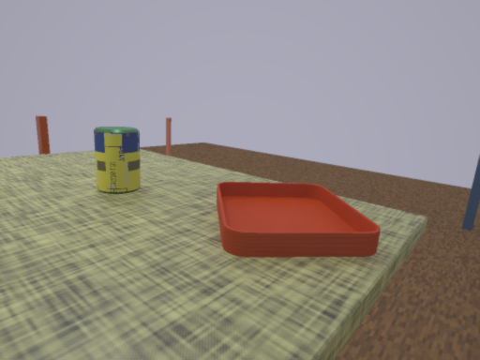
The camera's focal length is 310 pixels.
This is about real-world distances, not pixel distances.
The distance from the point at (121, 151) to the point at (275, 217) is 277 millimeters.
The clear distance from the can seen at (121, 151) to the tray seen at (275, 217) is 147 millimeters.
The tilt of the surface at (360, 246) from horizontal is 90°.
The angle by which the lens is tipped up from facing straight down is 76°.
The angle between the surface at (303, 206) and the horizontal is 0°.
